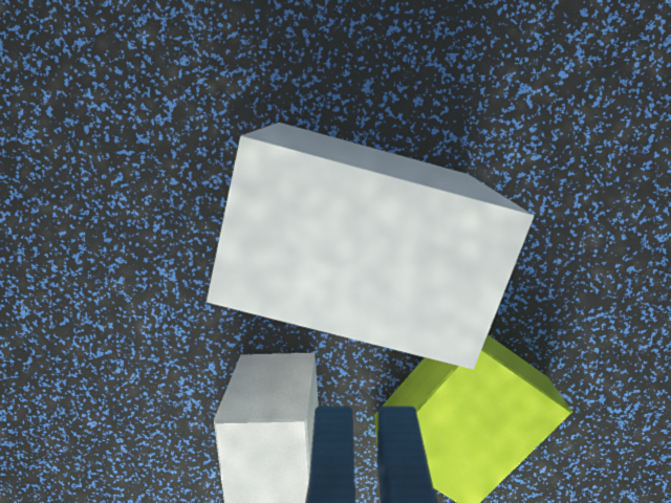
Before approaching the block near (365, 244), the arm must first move 2 millimeters to the right and 14 millimeters up.
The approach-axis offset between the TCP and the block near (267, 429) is 82 millimeters.
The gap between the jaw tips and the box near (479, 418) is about 138 millimeters.
